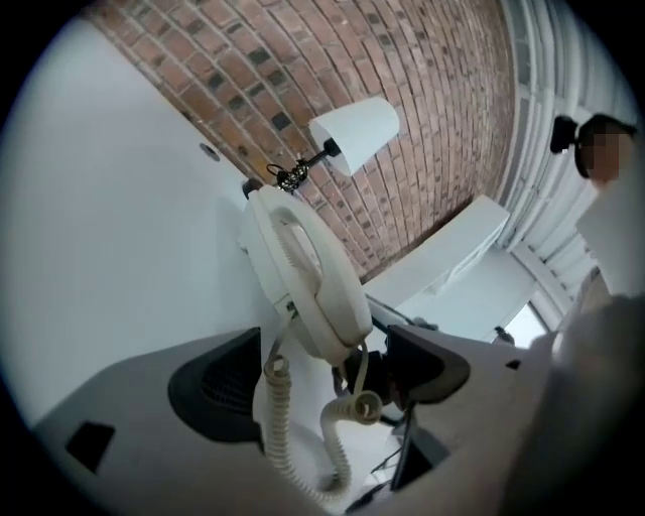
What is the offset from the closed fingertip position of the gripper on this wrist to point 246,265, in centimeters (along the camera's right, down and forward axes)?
(-11.0, -4.0, 7.5)

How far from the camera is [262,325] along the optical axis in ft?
0.49

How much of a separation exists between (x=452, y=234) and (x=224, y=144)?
1.20 meters

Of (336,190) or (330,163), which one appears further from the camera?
(336,190)

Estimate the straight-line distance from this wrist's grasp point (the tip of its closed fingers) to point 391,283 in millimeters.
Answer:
887

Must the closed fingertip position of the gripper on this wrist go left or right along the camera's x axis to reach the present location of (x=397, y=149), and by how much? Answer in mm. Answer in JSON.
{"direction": "right", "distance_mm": 260}

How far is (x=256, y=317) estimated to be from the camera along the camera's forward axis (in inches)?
5.80

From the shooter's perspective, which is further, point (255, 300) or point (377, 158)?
point (377, 158)

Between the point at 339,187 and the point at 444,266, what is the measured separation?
29.88 inches

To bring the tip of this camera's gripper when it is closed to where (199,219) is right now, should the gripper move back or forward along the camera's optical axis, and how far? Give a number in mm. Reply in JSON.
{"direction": "forward", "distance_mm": 39}

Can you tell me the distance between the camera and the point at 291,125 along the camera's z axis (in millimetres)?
325

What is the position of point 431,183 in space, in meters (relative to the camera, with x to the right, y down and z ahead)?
(0.541, -0.363, 0.636)

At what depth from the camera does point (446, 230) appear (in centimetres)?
83.8

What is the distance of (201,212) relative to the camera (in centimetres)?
15.8

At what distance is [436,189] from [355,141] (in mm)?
706

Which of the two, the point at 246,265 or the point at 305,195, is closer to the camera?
the point at 246,265

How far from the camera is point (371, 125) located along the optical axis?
244 millimetres

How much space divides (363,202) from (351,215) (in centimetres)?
7.3

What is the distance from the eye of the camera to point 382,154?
1.525 feet

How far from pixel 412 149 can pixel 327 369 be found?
0.73 m

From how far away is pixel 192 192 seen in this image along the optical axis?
0.16 metres

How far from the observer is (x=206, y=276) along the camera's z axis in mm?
122

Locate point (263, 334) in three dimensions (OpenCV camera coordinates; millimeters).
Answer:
(-64, 82, 142)

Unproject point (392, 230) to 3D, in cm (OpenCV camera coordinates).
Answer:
(37.0, -13.8, 78.6)

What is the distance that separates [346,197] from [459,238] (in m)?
0.80

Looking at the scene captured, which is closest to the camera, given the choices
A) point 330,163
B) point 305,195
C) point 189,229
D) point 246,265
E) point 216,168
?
point 189,229

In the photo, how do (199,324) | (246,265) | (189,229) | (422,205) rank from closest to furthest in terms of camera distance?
(199,324)
(189,229)
(246,265)
(422,205)
